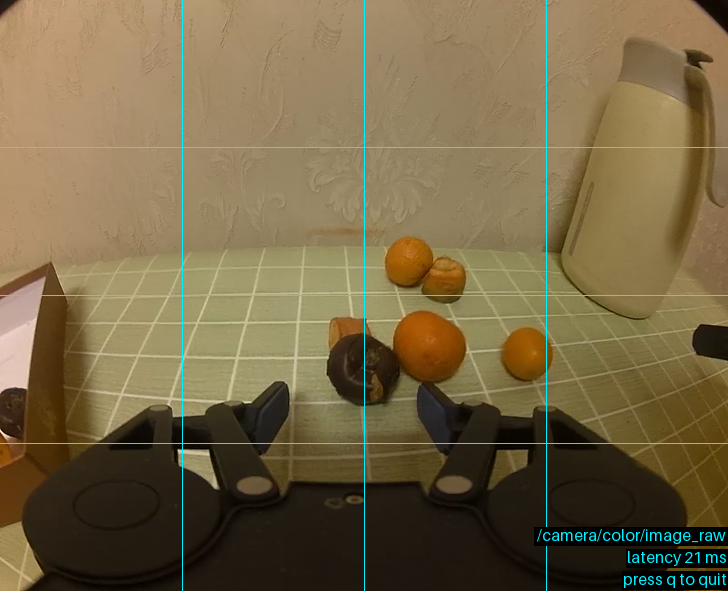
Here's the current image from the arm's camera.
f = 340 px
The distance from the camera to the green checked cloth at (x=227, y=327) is 22.3 centimetres.
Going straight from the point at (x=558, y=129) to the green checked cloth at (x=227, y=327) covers 36.6 centimetres.
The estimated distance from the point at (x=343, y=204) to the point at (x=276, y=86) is 13.1 centimetres.
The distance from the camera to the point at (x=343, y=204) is 31.6 centimetres.
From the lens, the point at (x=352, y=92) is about 25.1 centimetres away.
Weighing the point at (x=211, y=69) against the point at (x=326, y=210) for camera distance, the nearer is the point at (x=211, y=69).
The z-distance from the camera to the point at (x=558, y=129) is 27.3 centimetres.
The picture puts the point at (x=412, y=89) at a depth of 25.2 centimetres.
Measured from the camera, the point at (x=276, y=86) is 24.1 centimetres away.
